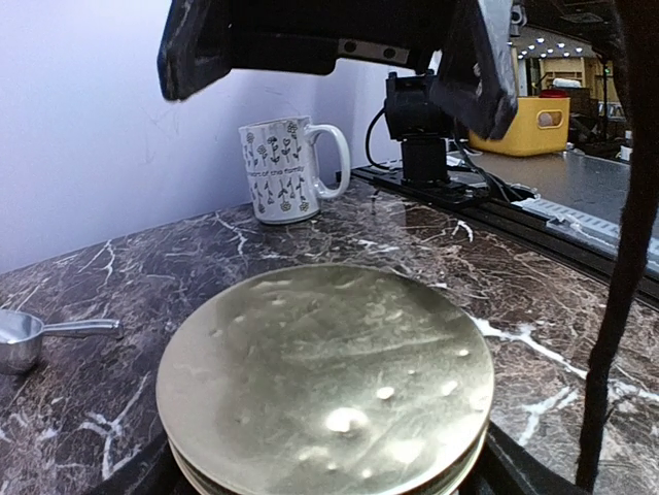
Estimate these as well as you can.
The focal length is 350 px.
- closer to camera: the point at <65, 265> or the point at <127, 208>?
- The point at <65, 265>
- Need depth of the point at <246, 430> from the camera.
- 6 cm
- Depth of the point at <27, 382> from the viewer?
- 18 cm
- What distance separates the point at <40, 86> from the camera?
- 41 cm
